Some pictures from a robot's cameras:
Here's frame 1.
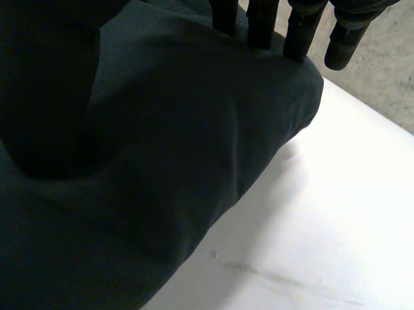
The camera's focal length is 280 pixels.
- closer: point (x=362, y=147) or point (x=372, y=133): Point (x=362, y=147)
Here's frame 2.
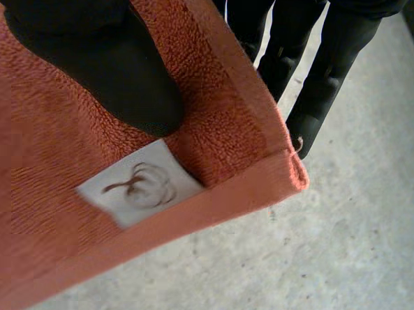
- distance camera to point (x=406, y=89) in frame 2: 100 centimetres
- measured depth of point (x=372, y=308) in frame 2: 75 centimetres
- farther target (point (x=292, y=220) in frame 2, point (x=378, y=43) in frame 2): Point (x=378, y=43) in frame 2
